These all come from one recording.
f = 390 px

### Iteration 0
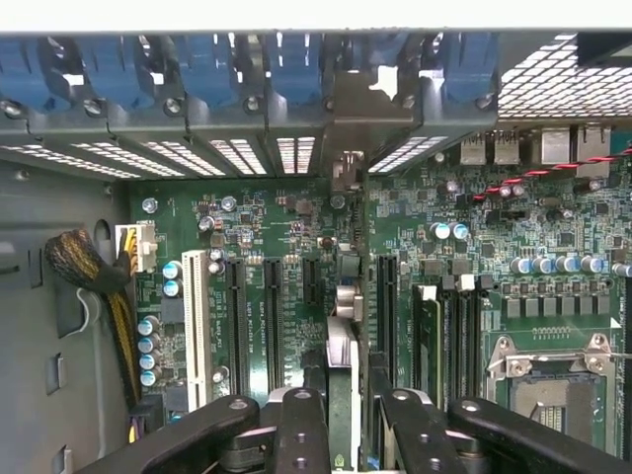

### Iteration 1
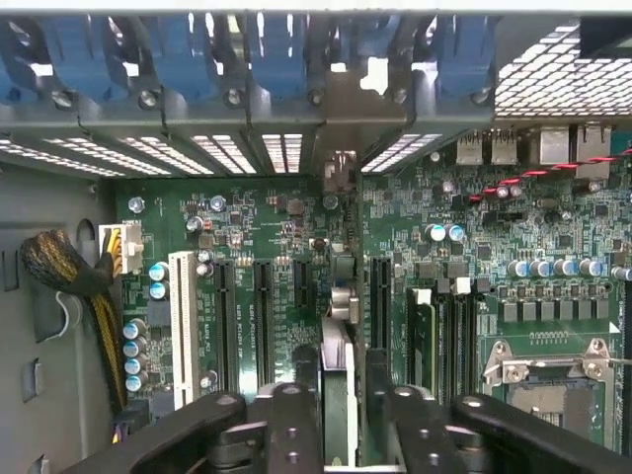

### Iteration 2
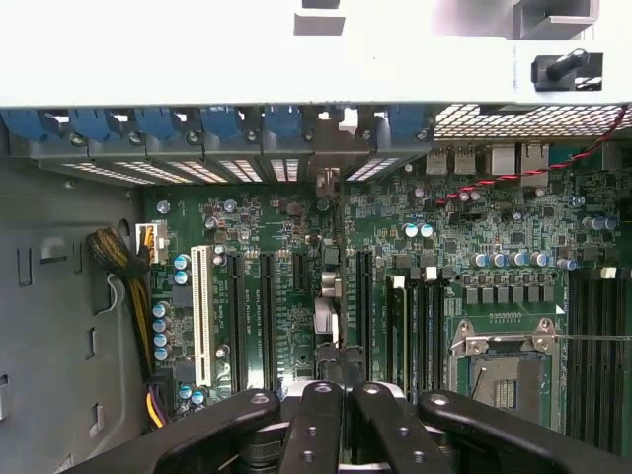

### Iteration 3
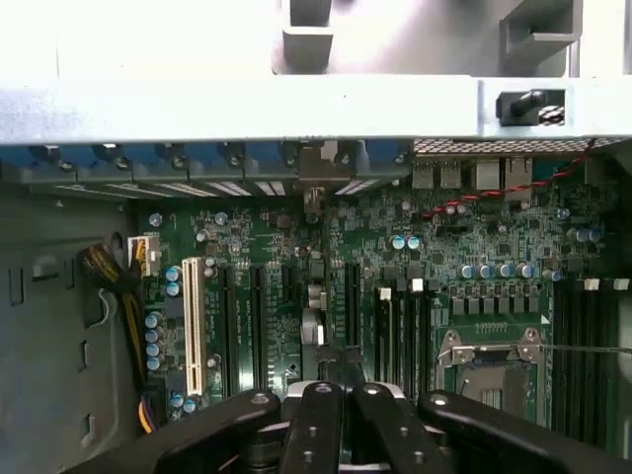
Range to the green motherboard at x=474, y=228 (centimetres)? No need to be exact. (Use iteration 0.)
21 centimeters.
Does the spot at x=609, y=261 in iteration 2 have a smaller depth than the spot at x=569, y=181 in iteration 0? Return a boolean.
False
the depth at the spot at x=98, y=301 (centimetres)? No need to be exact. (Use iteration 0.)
17 centimeters.
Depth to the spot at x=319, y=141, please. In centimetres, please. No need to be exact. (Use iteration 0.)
12 centimeters.
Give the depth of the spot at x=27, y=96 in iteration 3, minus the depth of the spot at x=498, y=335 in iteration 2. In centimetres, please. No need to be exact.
-16 centimeters.
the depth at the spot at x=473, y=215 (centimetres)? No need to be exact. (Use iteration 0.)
21 centimeters.
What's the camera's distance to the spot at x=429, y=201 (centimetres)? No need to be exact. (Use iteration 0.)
21 centimeters.
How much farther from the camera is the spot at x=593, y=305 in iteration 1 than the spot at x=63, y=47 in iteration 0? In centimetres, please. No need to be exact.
12 centimeters.
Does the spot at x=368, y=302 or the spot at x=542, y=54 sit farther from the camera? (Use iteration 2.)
The spot at x=368, y=302.
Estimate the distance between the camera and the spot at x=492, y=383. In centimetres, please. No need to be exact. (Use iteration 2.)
26 centimeters.
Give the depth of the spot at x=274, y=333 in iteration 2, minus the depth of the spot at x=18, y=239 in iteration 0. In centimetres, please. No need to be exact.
12 centimeters.
